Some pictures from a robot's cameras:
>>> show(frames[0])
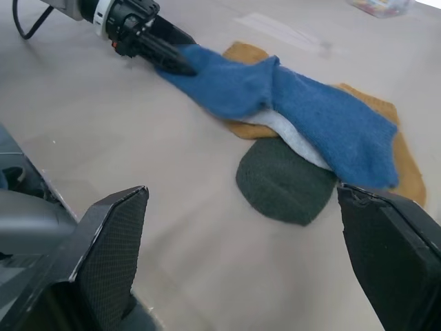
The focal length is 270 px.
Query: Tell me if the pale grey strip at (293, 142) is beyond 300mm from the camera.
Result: Nope
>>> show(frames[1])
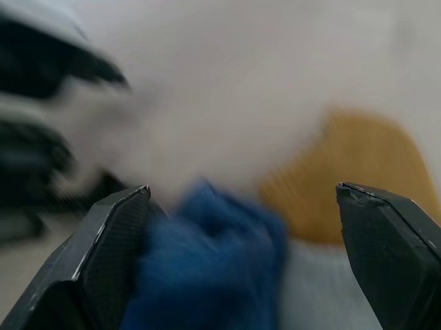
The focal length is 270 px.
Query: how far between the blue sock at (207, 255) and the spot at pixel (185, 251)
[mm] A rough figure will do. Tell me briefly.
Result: About 7mm, straight-line.
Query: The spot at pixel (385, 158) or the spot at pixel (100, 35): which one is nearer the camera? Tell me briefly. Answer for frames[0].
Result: the spot at pixel (385, 158)
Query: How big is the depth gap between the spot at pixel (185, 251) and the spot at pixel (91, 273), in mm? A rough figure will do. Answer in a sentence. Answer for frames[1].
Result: I'd say 23mm.
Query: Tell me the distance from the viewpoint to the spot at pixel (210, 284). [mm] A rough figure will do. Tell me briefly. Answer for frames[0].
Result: Somewhere near 169mm.
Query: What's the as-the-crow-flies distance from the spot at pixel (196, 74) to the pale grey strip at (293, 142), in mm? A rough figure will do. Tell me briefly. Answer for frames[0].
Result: Estimated: 140mm.
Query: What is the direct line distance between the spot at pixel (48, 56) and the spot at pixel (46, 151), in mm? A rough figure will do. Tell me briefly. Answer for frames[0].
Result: About 171mm apart.
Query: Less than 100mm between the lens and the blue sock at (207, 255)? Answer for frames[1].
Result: Yep
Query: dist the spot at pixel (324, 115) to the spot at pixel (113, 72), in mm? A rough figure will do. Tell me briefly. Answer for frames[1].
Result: About 146mm, straight-line.
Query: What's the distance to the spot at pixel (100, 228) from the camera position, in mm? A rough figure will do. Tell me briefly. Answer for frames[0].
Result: Approximately 66mm.
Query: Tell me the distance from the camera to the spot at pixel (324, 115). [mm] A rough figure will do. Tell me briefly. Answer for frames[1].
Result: 185mm, roughly.
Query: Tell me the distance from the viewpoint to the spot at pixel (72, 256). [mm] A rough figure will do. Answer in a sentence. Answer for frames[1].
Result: That's 60mm.
